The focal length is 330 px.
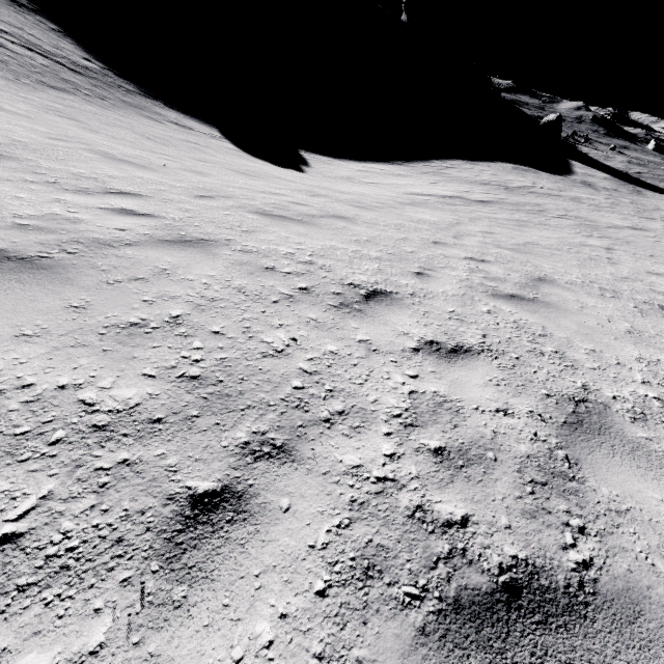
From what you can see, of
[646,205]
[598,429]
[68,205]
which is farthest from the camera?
[646,205]

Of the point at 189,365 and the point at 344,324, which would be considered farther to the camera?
the point at 344,324

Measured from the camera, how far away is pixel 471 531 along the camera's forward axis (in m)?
1.61

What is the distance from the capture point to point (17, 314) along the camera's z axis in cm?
211

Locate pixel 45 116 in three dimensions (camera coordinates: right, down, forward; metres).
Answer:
(-7.86, -5.90, 9.09)

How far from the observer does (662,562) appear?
1.68 metres

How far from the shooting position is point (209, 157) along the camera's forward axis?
40.1 feet

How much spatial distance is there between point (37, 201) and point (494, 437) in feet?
17.0

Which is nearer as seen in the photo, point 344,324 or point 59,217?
point 344,324

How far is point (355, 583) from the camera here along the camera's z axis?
1.33 meters

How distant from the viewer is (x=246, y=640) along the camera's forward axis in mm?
1119

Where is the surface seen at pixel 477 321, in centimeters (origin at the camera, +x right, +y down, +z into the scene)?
(166, -12, 378)

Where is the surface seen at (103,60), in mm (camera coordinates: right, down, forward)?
(-15676, -18591, 22750)

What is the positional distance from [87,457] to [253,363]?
1033 mm

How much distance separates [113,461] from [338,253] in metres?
3.86

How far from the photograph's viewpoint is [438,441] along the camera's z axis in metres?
2.07

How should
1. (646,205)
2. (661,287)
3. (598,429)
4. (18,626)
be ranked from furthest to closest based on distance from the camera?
(646,205) → (661,287) → (598,429) → (18,626)

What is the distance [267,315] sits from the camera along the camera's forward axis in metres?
2.83

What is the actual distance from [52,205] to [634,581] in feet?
18.8

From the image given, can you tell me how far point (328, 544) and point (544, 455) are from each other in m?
1.58

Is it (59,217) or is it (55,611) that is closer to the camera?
(55,611)

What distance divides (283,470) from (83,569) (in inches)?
32.5

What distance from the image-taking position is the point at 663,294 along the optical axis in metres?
6.79
